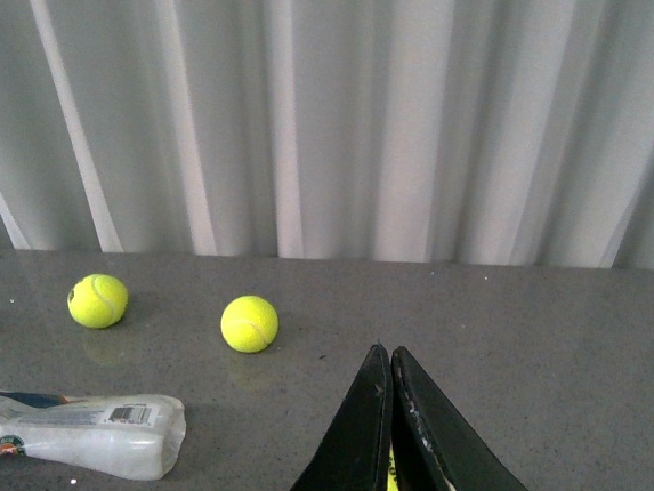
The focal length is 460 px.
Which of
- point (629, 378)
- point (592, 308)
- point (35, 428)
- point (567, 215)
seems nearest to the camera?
point (35, 428)

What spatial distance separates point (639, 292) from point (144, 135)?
0.782 m

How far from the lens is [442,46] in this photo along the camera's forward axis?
1.849 feet

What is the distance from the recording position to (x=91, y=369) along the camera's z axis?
525 millimetres

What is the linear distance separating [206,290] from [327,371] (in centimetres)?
24.1

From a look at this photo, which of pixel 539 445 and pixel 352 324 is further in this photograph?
pixel 352 324

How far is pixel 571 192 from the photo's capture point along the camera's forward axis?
68.9cm

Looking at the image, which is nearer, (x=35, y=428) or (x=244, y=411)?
(x=35, y=428)

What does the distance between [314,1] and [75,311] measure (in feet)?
1.543

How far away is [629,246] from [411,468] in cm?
82.0

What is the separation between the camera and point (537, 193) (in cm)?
67.2

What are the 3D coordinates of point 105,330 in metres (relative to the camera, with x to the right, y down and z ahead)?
(-0.283, 0.109, 0.584)

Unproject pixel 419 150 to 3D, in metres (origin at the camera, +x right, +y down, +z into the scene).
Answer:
(0.131, -0.134, 0.641)

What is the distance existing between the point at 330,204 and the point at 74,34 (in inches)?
15.64

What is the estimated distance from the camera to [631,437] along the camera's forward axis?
0.441 m

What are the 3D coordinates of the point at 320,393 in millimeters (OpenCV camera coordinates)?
(-7, 161, 492)

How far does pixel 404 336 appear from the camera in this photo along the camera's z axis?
576mm

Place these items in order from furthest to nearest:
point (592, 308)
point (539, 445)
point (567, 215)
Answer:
point (567, 215) → point (592, 308) → point (539, 445)

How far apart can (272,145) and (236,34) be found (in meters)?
0.148

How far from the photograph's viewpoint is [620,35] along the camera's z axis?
57.2 cm

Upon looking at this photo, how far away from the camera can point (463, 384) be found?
0.503m

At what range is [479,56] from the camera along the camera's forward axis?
59.3 centimetres
